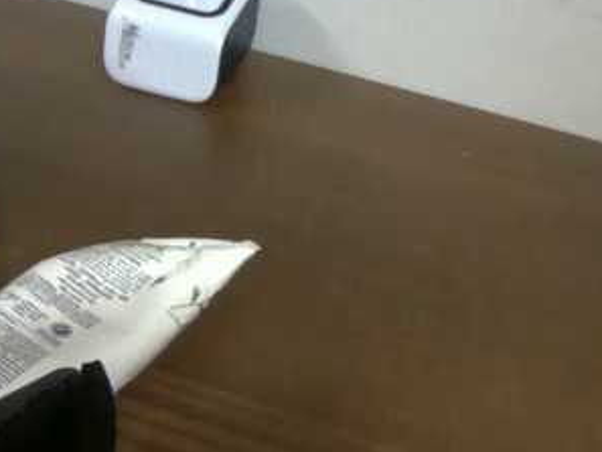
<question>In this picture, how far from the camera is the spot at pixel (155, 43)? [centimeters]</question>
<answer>Roughly 51.6 cm from the viewpoint.</answer>
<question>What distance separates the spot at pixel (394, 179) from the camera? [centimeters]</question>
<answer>48.3 cm from the camera.</answer>
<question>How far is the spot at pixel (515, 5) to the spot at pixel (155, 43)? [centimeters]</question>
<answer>The distance is about 30.4 cm.</answer>
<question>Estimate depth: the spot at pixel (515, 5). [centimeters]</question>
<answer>Somewhere near 54.7 cm.</answer>
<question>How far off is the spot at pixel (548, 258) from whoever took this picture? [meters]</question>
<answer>Roughly 0.426 m from the viewpoint.</answer>
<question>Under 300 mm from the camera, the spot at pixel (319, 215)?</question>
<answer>no</answer>
